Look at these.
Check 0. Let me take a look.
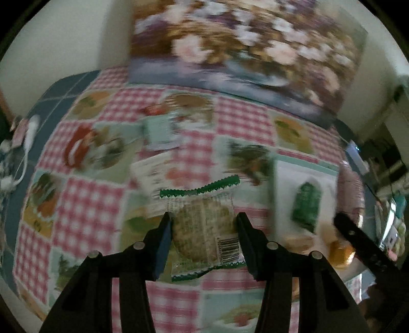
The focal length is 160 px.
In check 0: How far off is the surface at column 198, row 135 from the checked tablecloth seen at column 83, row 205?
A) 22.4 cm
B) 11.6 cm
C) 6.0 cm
A) 22.4 cm
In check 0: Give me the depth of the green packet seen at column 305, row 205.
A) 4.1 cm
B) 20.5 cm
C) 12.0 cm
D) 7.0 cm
B) 20.5 cm
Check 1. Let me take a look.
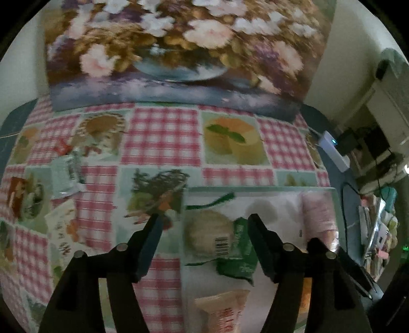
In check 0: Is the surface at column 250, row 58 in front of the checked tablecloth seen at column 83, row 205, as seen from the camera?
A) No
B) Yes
A) No
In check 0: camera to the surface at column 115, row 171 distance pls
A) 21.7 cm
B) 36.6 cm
A) 21.7 cm
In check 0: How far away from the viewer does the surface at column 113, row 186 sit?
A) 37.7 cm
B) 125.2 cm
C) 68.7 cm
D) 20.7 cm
D) 20.7 cm
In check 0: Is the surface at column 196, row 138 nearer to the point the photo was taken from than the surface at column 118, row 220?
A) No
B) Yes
A) No
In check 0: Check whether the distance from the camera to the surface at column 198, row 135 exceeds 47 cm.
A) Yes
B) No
B) No
